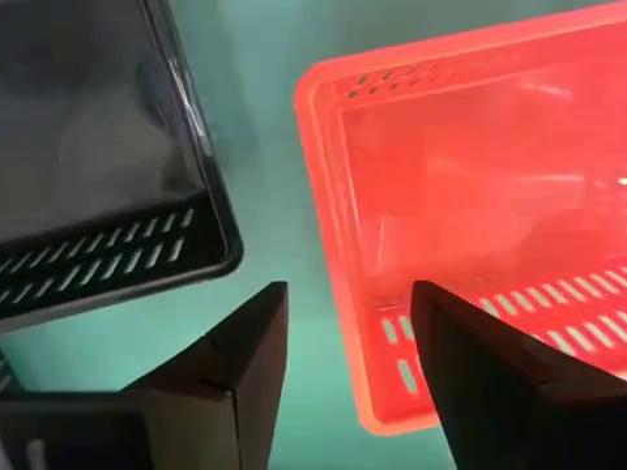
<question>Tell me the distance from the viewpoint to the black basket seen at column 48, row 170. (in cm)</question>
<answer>15.9 cm.</answer>
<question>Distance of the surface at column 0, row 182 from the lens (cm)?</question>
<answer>16.0 cm.</answer>
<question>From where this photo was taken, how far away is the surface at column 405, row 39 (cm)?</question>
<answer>15.3 cm.</answer>
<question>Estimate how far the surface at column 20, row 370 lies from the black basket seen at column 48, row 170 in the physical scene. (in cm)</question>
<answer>9.1 cm.</answer>
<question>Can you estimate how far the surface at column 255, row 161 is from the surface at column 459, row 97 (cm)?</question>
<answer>8.1 cm.</answer>
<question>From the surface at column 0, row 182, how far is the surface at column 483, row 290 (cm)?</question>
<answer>19.7 cm.</answer>
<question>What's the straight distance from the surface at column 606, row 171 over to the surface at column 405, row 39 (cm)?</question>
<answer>10.0 cm.</answer>
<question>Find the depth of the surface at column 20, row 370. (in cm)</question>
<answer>18.5 cm.</answer>
